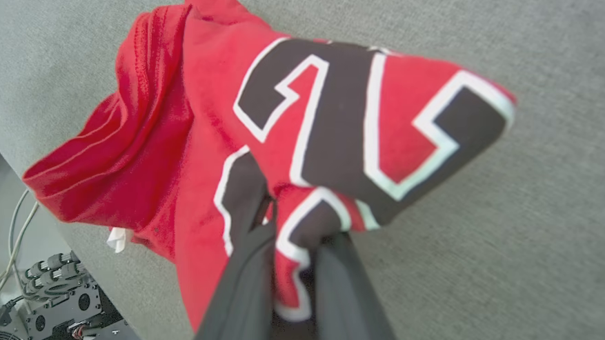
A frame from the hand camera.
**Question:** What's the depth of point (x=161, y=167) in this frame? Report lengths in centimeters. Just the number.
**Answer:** 18.0

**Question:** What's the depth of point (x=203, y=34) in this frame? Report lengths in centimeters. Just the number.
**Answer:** 15.3

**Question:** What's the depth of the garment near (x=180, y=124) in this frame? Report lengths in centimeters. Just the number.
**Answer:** 17.5

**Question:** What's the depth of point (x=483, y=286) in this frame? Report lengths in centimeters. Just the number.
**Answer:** 15.7

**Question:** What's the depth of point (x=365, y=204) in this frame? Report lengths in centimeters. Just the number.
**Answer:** 7.7

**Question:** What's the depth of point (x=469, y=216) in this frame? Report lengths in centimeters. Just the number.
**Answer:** 16.4

